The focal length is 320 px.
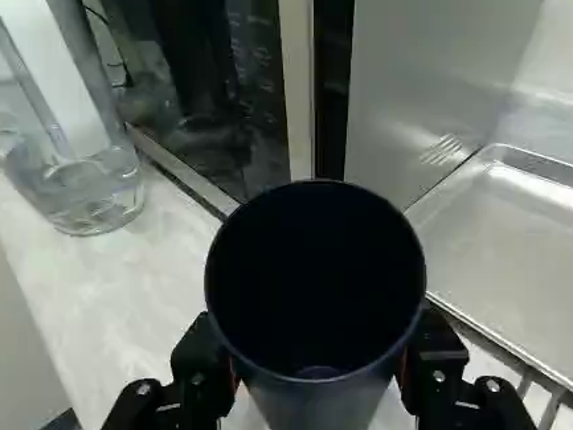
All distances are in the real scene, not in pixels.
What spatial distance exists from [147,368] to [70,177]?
0.209 metres

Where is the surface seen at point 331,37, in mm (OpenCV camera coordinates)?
(22, -87, 161)

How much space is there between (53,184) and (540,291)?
0.489 m

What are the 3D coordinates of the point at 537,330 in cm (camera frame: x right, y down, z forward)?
(21.5, 9.8, 24.4)

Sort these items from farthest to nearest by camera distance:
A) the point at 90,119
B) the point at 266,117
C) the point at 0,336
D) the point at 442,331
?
the point at 0,336, the point at 90,119, the point at 266,117, the point at 442,331

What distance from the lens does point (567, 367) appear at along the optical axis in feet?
0.706

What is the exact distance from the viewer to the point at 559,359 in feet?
0.726

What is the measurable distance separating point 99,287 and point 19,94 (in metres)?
0.179

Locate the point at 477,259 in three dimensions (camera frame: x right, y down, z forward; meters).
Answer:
(0.200, 0.048, 0.313)

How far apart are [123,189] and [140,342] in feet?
0.608

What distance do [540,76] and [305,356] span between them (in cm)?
49.8

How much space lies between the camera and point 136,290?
0.323 meters

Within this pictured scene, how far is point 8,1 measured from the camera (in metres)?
0.210

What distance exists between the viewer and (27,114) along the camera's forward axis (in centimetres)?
28.1

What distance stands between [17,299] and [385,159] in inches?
35.96

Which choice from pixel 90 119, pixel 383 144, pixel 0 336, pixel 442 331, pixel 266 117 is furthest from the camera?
pixel 0 336

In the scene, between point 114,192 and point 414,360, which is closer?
point 414,360

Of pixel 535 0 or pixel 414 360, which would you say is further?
pixel 535 0

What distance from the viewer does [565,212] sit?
1.190 ft

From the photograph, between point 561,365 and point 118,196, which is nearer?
point 561,365

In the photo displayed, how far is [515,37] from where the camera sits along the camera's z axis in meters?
0.336

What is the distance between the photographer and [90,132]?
0.266 meters

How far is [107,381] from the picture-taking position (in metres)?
0.253
